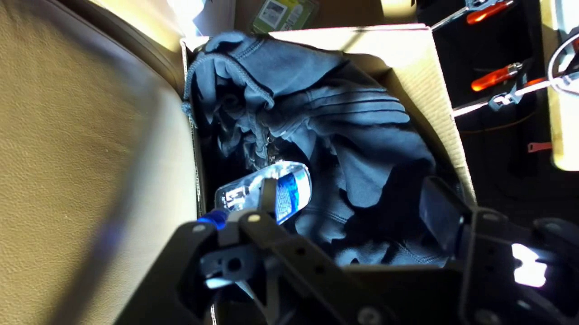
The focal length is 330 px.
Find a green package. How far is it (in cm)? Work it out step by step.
Pixel: (285, 16)
Edge pixels: (256, 16), (312, 16)
Size in pixels = 312 - 256 = 56 px
Physical size ≈ 10.6 cm
Distance from the camera = focal length · physical size / size in pixels = 330 · 10.6 / 56 = 62.5 cm
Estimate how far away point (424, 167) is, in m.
0.417
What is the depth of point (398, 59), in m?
0.499
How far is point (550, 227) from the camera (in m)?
0.113
